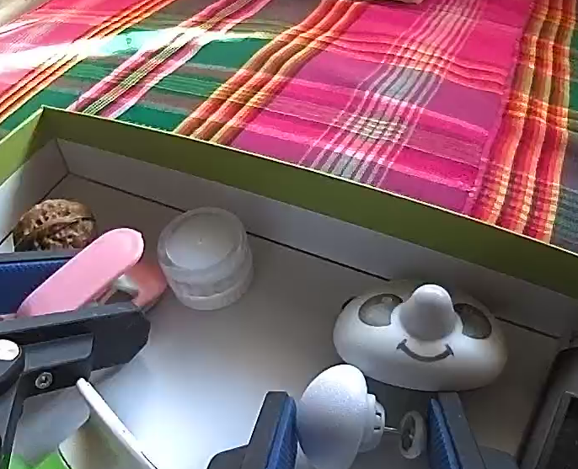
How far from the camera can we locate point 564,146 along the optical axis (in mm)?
197

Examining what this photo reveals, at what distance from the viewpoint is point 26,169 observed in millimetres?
186

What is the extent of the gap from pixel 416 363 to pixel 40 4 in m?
0.440

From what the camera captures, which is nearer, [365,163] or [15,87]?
[365,163]

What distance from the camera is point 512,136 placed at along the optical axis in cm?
20.4

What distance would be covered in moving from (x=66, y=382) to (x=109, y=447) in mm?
18

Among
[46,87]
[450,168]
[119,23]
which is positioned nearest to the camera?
[450,168]

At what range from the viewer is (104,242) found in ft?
0.476

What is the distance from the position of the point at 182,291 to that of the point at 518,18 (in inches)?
10.79

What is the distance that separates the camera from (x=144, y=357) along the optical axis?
0.145 metres

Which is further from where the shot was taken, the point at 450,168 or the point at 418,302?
the point at 450,168

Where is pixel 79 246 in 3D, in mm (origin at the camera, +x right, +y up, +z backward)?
(-67, -3, -158)

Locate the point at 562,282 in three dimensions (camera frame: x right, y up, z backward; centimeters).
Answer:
(7.0, -1.2, -12.0)

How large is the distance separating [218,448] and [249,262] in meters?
0.055

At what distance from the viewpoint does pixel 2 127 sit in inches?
9.71

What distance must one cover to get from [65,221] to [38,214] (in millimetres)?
11

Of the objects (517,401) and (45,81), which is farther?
(45,81)

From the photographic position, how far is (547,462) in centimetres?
9.5

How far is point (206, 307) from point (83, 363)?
0.157 feet

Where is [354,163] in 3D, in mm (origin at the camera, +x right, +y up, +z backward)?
(24, 27, -195)

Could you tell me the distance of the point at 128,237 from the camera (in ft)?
0.481

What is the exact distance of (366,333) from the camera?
12.2 centimetres

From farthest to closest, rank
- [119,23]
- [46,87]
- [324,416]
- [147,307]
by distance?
1. [119,23]
2. [46,87]
3. [147,307]
4. [324,416]
